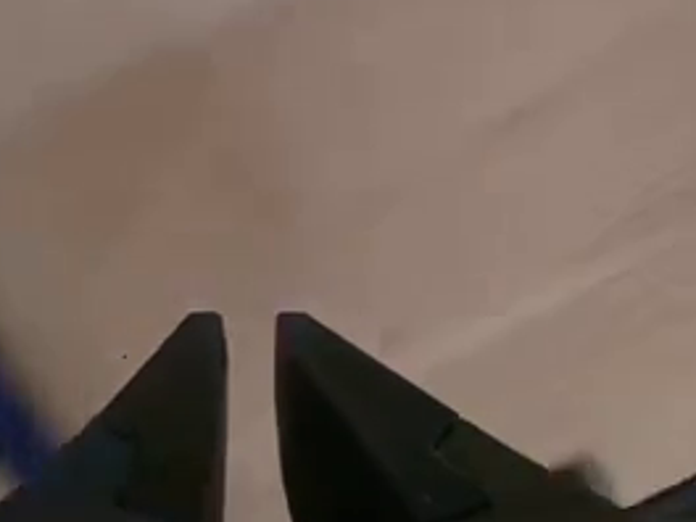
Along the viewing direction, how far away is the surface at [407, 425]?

Around 0.077 metres.

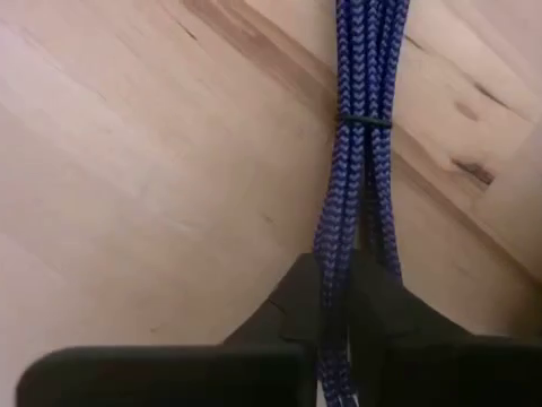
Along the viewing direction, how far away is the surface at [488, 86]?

Around 0.108 metres.

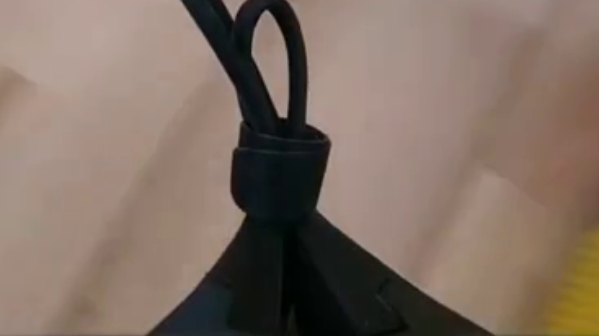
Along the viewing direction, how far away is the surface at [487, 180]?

Around 0.274 metres.

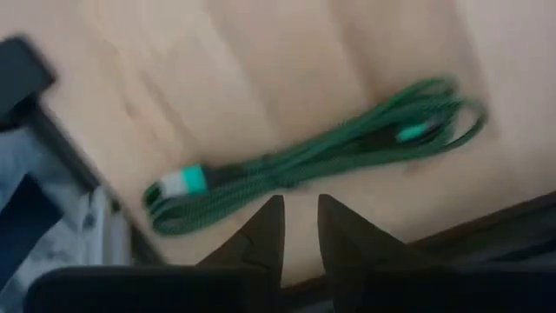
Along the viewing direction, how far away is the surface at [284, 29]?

Around 0.127 metres.

